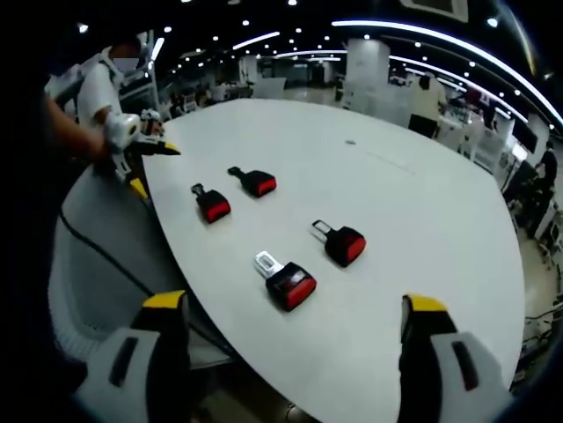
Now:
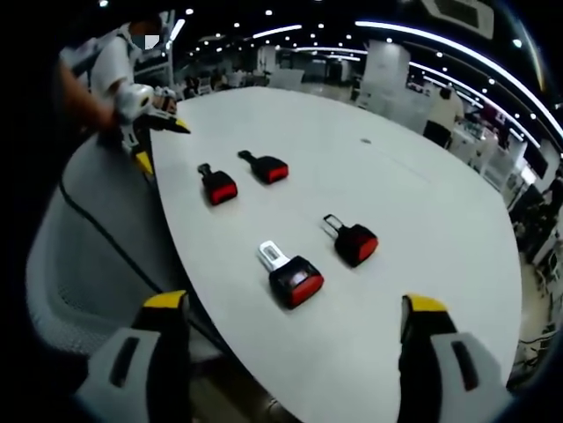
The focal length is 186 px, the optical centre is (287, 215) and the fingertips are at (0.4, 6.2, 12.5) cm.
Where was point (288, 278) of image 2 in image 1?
[283, 283]
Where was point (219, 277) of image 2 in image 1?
[221, 288]
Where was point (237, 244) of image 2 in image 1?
[234, 257]
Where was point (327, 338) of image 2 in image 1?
[325, 337]
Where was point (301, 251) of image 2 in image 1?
[293, 257]
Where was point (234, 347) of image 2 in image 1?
[240, 351]
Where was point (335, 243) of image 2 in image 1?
[325, 247]
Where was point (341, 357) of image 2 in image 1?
[340, 354]
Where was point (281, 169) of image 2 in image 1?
[270, 182]
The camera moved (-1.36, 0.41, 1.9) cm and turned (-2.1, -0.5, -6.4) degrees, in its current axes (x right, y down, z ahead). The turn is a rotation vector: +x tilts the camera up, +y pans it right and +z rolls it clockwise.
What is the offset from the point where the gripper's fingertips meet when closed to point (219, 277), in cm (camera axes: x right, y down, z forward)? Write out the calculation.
Match in image 1: (221, 288)
Lens distortion: small
Corrected for the turn = (221, 288) rotated by (2.1, 0.5, 6.4) degrees = (216, 272)
Disparity in y = 272 - 277 = -5 px, too small to triangulate
Depth by eye ≈ 21.0 cm
Right of the camera ≈ -8.4 cm
Down from the camera ≈ 7.6 cm
Offset = (right, down, depth) - fingertips = (-8.4, 7.6, 21.0) - (0.4, 6.2, 12.5) = (-8.8, 1.4, 8.5) cm
Between the fingers? no
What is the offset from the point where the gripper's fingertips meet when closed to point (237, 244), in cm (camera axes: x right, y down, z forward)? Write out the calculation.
Match in image 1: (234, 257)
Lens distortion: small
Corrected for the turn = (234, 257) rotated by (2.1, 0.5, 6.4) degrees = (232, 244)
Disparity in x = 232 - 237 = -5 px, too small to triangulate
Depth by eye ≈ 24.7 cm
Right of the camera ≈ -6.9 cm
Down from the camera ≈ 4.0 cm
Offset = (right, down, depth) - fingertips = (-6.9, 4.0, 24.7) - (0.4, 6.2, 12.5) = (-7.3, -2.2, 12.2) cm
Between the fingers? no
